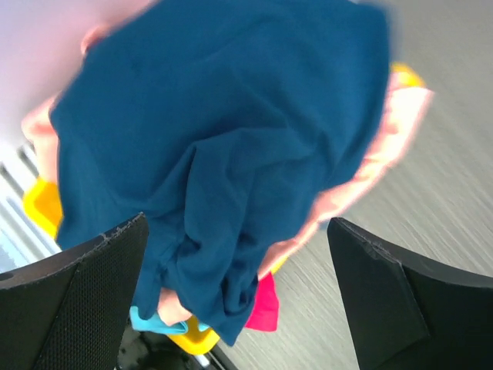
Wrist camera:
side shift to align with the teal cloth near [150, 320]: 3.6 in left
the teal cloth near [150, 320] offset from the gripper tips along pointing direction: 0.3 in
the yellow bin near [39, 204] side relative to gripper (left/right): left
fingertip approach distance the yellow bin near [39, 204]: 4.2 in
